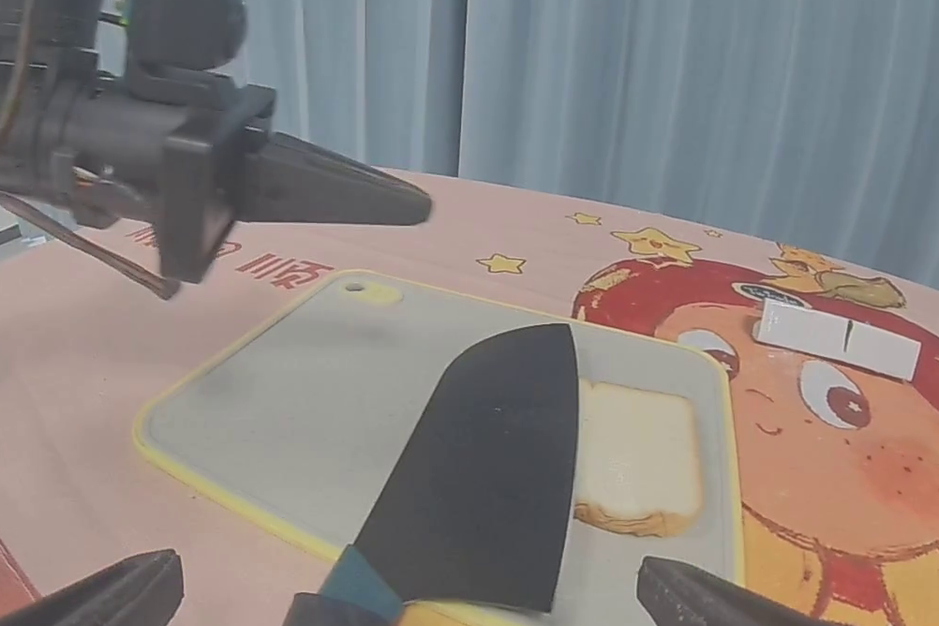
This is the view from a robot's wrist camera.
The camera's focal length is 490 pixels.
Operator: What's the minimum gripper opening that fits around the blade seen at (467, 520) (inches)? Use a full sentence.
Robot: Side to side, the width of the blade seen at (467, 520) is about 2.6 inches.
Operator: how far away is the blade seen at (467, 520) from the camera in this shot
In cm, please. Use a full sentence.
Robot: The blade seen at (467, 520) is at a depth of 15.9 centimeters.
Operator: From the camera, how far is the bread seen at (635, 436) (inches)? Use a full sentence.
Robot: From where the picture was taken, the bread seen at (635, 436) is about 7.5 inches away.
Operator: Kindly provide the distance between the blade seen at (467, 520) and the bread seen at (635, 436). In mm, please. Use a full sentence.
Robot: The segment joining the blade seen at (467, 520) and the bread seen at (635, 436) has a length of 83 millimeters.
